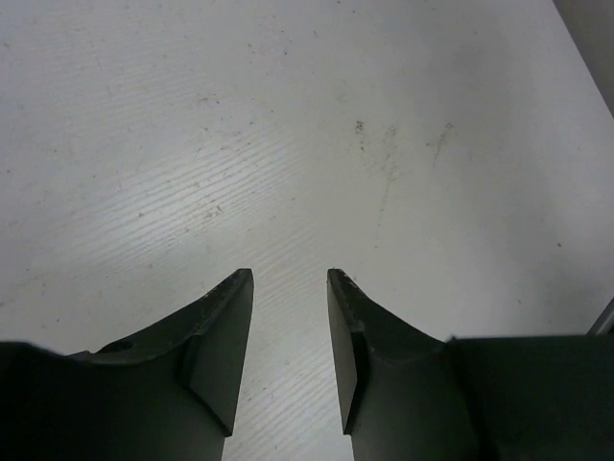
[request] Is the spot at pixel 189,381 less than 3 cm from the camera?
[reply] No
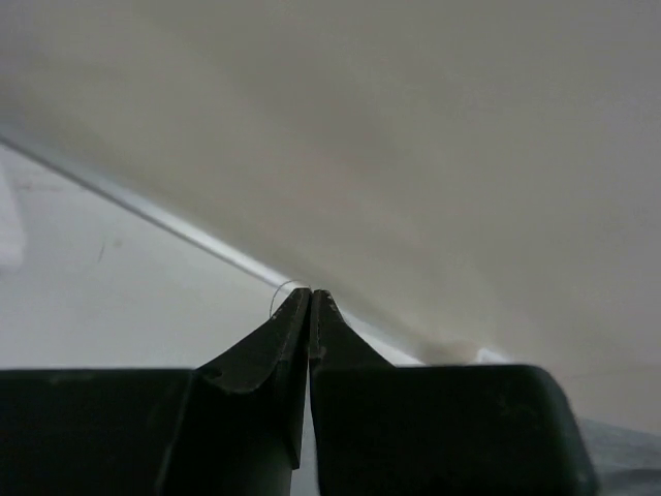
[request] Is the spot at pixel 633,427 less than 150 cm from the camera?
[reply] Yes
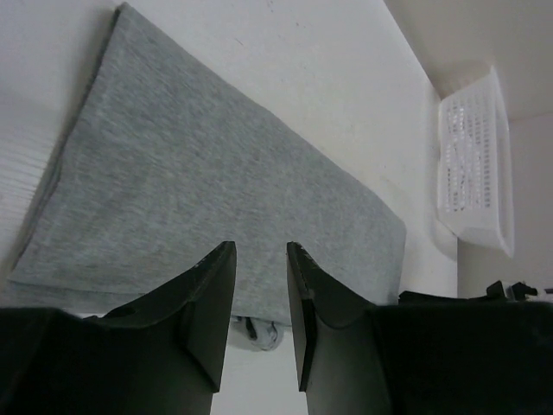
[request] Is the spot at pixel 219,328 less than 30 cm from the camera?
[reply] Yes
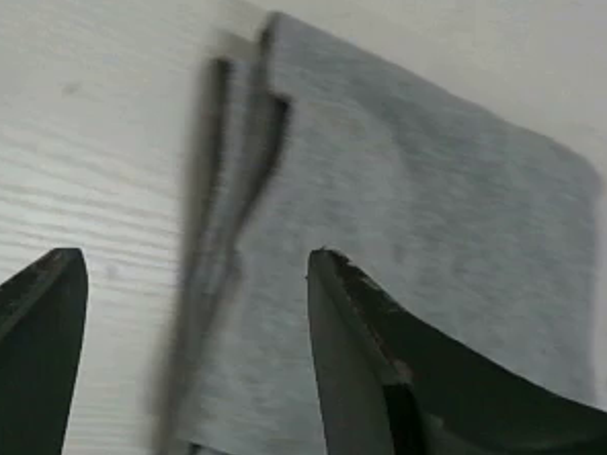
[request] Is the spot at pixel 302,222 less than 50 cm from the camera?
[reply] Yes
